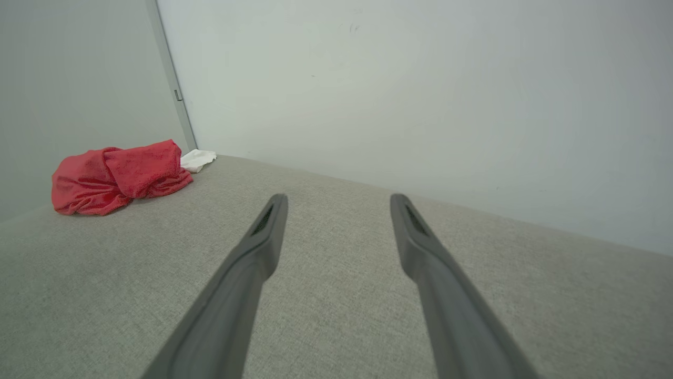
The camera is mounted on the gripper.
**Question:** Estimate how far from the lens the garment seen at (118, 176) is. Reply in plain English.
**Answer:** It's about 14.0 inches away.

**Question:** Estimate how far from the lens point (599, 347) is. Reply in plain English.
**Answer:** It's about 6.8 inches away.

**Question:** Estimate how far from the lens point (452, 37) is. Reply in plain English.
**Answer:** It's about 17.0 inches away.

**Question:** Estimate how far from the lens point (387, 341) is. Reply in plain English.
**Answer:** It's about 7.3 inches away.

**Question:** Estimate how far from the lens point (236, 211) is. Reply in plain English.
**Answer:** It's about 13.6 inches away.

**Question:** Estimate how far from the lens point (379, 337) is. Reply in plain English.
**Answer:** It's about 7.4 inches away.

